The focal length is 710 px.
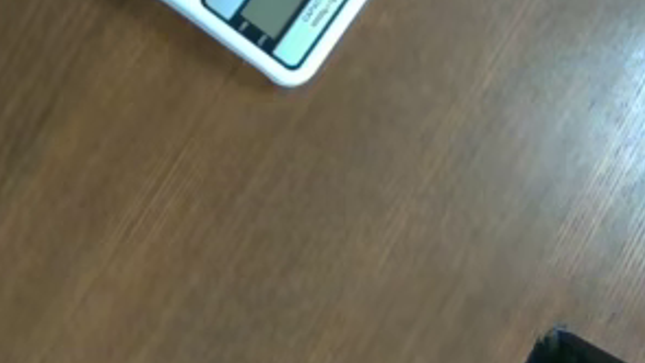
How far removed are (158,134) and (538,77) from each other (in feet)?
0.603

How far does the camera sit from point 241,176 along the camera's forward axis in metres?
0.330

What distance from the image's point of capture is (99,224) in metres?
0.318

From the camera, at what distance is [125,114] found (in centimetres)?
32.4

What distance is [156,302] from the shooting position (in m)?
0.319

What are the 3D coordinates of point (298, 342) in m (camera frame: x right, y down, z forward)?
(-0.012, 0.071, 0.327)

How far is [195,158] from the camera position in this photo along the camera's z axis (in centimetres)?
32.7

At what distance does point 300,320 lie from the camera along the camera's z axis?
0.329m

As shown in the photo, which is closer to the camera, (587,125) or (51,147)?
(51,147)

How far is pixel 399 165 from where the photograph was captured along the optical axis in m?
0.343

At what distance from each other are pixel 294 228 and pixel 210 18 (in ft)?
0.338

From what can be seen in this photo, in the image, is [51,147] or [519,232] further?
[519,232]

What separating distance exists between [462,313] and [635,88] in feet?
0.451

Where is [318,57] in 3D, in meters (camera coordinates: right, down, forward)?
(-0.003, -0.057, 0.326)

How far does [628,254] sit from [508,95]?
9.0 cm

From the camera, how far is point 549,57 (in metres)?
0.359

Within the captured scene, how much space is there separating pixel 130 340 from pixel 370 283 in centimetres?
11.1

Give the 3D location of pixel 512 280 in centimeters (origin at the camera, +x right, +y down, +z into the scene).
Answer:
(8.4, 4.4, 34.6)

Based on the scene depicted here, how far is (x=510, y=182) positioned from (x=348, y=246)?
82 mm

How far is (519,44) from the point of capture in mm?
358
